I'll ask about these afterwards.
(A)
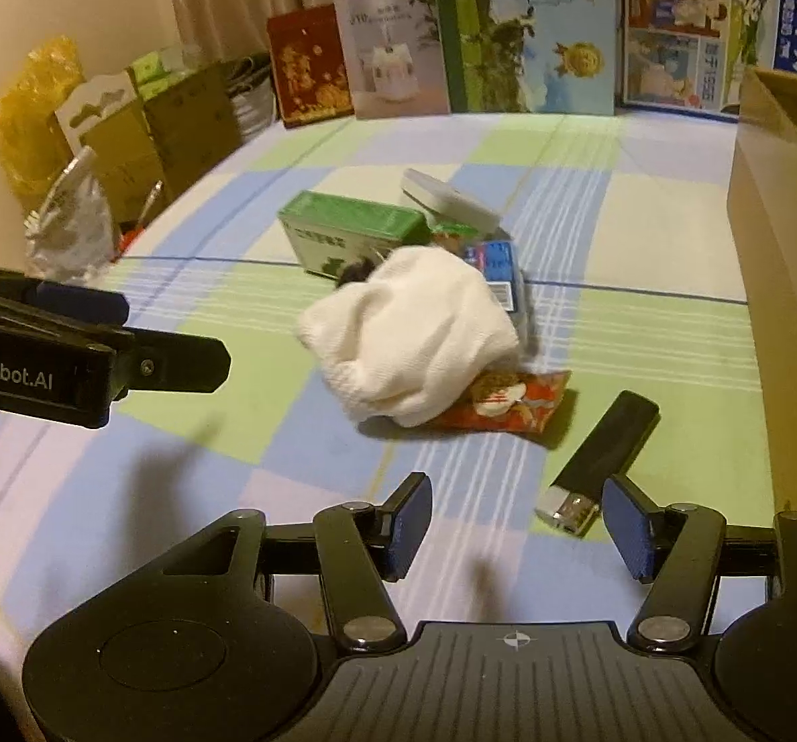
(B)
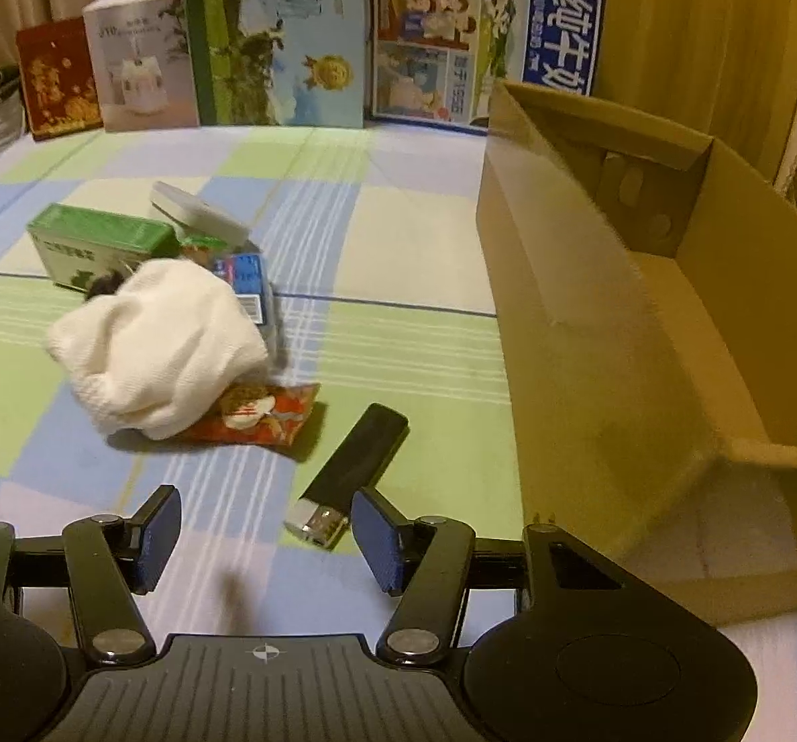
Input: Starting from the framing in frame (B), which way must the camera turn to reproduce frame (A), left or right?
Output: left
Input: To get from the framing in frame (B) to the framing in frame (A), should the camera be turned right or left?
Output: left
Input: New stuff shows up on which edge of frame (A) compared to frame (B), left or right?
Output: left
